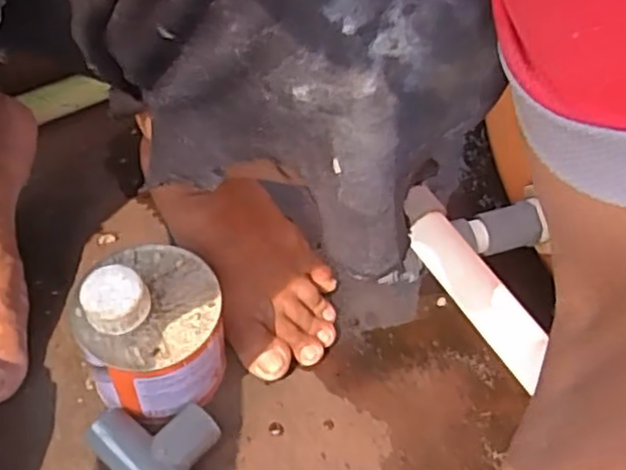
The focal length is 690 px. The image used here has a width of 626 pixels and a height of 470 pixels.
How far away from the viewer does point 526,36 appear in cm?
16.0

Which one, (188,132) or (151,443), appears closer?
(188,132)

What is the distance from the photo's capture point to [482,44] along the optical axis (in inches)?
7.15

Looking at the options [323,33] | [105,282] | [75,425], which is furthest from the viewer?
[75,425]

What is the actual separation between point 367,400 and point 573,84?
416 mm

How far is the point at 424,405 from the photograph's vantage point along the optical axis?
1.772 ft

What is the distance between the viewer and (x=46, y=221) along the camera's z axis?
2.030 ft

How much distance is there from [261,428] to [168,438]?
0.07m

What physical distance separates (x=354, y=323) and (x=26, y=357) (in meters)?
0.26

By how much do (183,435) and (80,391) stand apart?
10.0 centimetres

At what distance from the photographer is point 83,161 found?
25.88 inches

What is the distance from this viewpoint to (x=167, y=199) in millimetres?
530

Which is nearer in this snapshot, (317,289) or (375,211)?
(375,211)

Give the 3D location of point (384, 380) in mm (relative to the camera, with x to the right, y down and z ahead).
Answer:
(58, 116, 549)

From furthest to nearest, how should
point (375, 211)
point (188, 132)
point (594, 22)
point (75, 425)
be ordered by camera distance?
point (75, 425)
point (188, 132)
point (375, 211)
point (594, 22)

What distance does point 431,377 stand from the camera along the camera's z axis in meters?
0.55

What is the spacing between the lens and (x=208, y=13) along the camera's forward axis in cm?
19.9

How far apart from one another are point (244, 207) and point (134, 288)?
132 mm

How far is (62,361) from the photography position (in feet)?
1.79

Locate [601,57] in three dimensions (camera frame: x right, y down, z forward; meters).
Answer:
(0.064, -0.040, 0.152)

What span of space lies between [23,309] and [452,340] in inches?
13.49

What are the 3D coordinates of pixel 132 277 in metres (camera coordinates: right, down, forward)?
(-0.118, 0.028, 0.456)

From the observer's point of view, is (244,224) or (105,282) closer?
(105,282)
